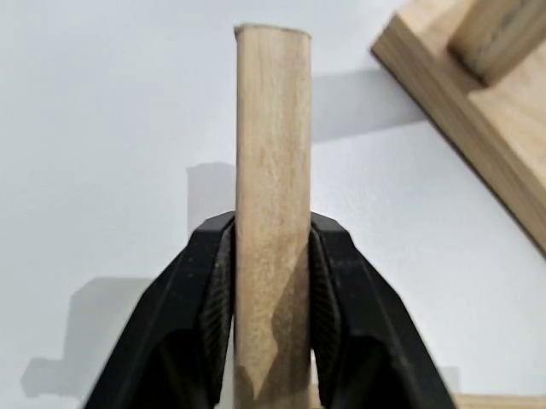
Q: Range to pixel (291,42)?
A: 8.2 centimeters from the camera.
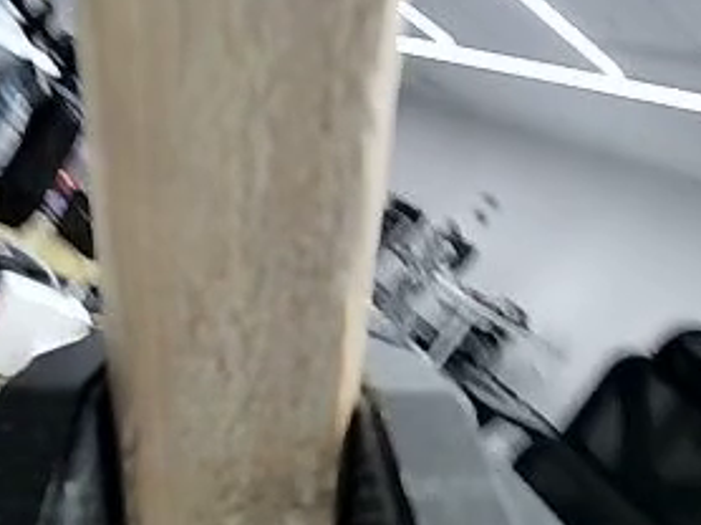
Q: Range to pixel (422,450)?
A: 6.7 centimeters from the camera.
